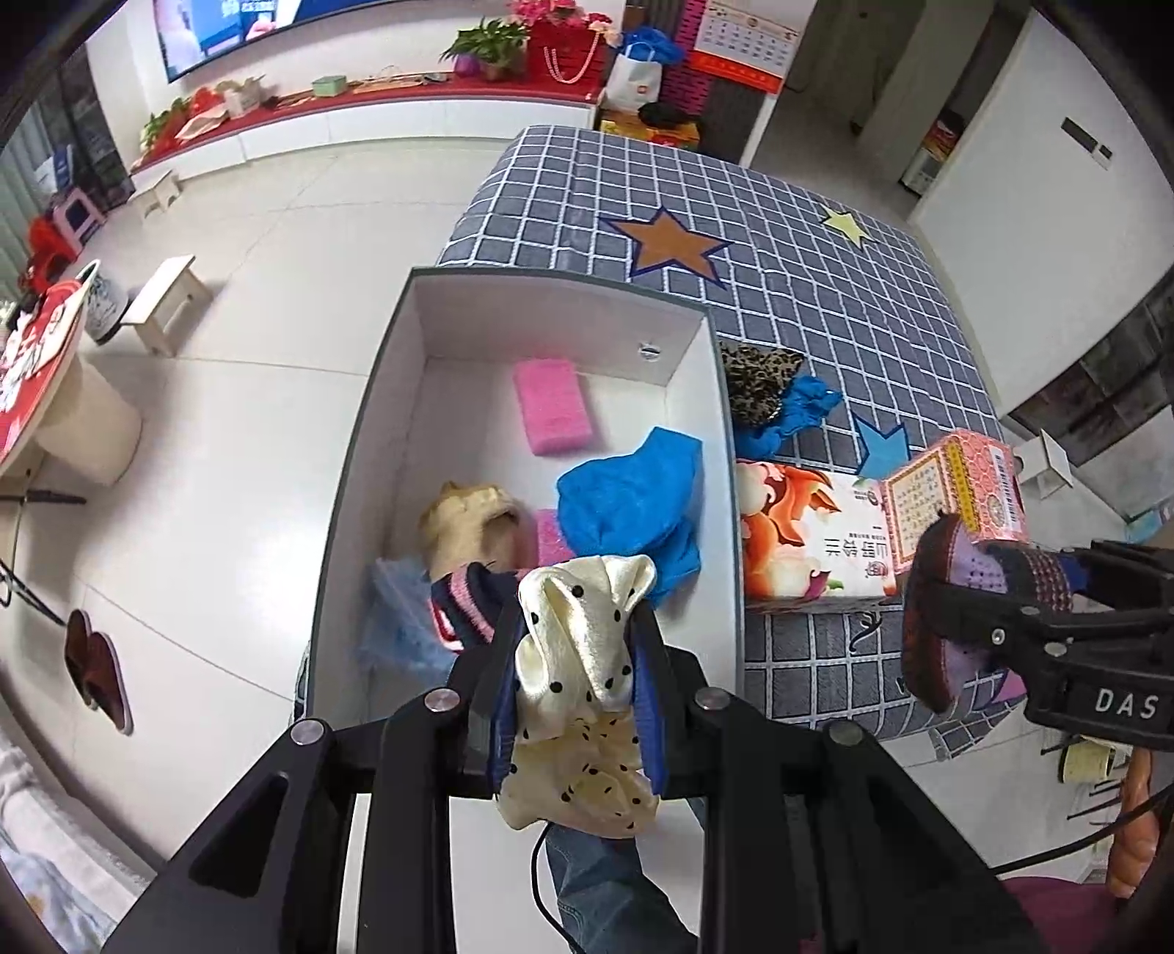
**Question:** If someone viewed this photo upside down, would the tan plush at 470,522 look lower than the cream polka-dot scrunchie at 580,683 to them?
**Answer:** yes

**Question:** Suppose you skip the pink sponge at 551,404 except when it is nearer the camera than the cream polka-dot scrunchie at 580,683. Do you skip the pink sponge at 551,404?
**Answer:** yes

